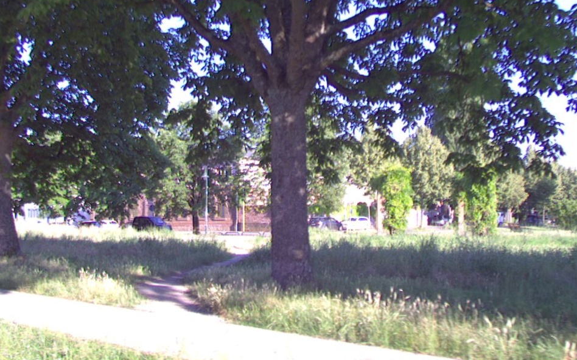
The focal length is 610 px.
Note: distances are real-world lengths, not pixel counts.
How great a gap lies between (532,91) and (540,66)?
189 cm

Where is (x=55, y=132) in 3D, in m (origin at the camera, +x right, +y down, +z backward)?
(-7.18, -1.41, -18.49)

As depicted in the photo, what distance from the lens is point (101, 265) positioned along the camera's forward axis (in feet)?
39.2

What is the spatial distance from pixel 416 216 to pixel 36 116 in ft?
66.3

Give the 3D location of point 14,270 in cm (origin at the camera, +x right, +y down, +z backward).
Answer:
(-533, 172, -1152)

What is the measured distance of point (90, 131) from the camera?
57.0 ft

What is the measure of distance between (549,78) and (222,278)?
20.4 ft

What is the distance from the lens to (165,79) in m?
16.8

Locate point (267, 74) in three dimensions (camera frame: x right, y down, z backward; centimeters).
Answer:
(-36, -170, -1016)

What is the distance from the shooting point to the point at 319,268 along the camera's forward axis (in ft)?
31.8

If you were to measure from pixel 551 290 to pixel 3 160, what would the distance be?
13961mm

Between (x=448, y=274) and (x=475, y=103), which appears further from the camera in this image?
(x=475, y=103)

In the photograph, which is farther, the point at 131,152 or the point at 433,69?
the point at 131,152

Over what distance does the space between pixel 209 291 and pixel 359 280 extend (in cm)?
224

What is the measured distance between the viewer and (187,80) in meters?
13.3

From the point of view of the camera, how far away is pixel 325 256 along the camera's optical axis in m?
10.4

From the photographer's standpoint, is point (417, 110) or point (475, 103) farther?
point (417, 110)

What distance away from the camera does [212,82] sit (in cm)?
1137

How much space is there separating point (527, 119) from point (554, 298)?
5827 millimetres

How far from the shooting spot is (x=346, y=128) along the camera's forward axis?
14.6 m

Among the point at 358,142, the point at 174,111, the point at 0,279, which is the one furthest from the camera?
the point at 358,142

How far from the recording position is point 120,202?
2120 inches

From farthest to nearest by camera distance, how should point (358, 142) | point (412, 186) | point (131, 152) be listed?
point (412, 186) → point (131, 152) → point (358, 142)
